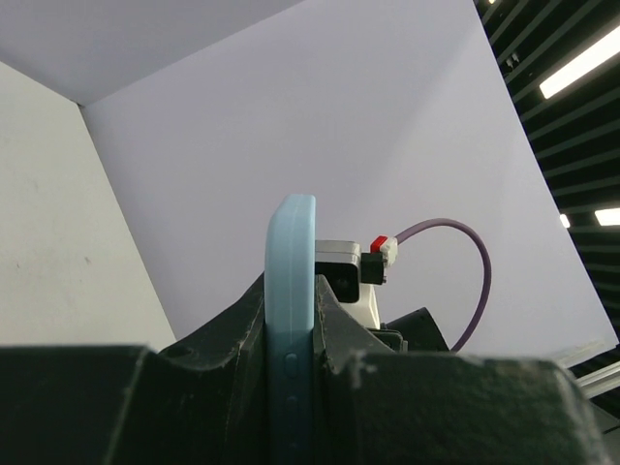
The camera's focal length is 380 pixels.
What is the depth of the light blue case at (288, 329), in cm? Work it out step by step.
True size ≈ 1.1 cm
Edge pixels: (267, 329), (312, 330)
Apparent size = √((312 - 267)² + (330 - 329)²) = 45 px
Distance from the camera = focal length · true size / apparent size = 380 · 1.1 / 45 = 9.3 cm
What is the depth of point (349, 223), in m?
0.88
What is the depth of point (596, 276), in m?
2.72
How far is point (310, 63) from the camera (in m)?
0.89
